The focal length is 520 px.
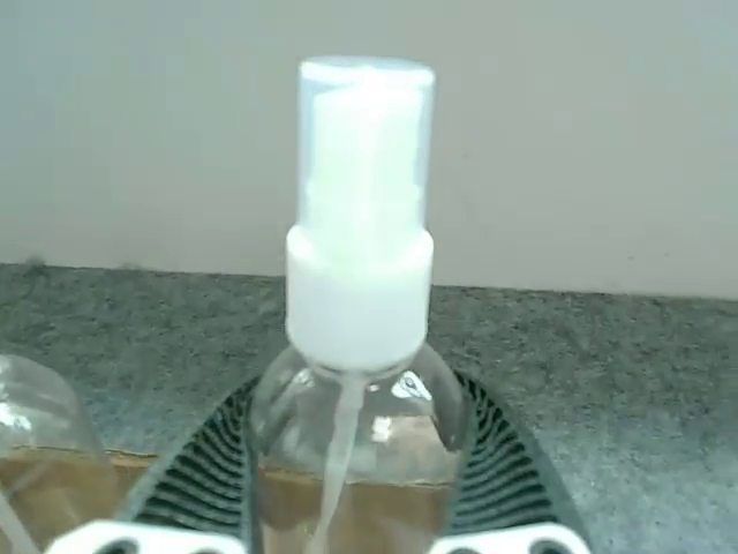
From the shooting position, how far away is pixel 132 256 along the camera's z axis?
31.2 centimetres

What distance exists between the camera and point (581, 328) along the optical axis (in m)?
0.264

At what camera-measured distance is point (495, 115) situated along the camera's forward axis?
0.244 m

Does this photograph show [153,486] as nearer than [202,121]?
Yes

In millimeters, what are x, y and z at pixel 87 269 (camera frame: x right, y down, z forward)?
(-179, -5, 317)

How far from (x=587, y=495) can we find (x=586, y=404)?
45mm

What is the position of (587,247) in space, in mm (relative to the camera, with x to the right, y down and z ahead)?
(109, -16, 276)

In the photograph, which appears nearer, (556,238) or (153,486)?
(153,486)

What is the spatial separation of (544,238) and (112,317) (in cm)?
23.3

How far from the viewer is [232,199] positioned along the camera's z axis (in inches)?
11.20

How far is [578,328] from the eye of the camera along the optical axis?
264 mm

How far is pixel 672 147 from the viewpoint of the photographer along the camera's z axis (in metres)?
0.243

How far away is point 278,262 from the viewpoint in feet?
0.995

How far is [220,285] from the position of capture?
0.986 feet

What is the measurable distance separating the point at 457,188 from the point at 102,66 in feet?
0.605

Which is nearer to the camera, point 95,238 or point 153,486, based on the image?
point 153,486

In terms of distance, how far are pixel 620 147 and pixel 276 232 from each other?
182 millimetres

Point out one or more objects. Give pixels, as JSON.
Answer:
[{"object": "bottle", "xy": [361, 289]}]
